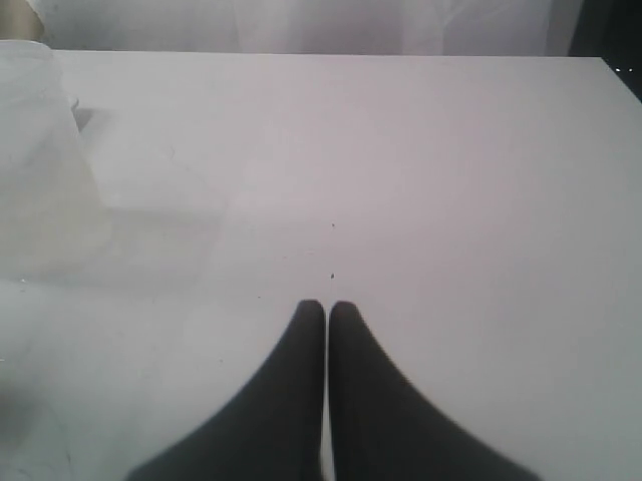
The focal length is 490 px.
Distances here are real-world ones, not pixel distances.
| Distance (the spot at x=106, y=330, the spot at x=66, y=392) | 1.6in |
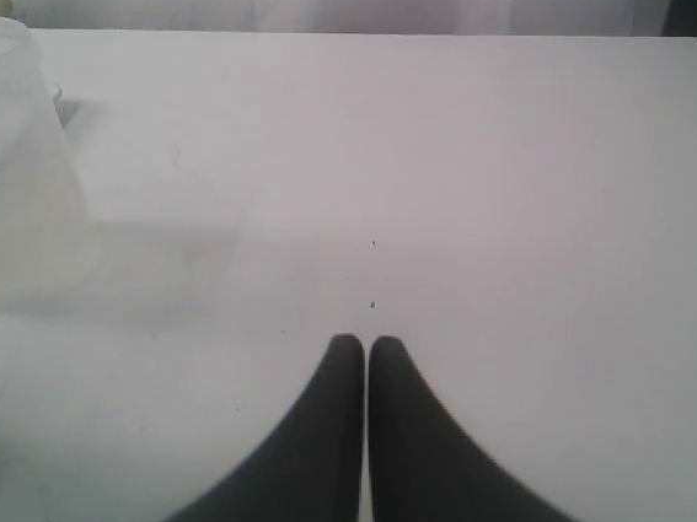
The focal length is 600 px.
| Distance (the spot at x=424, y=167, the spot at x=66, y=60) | 16.0in |
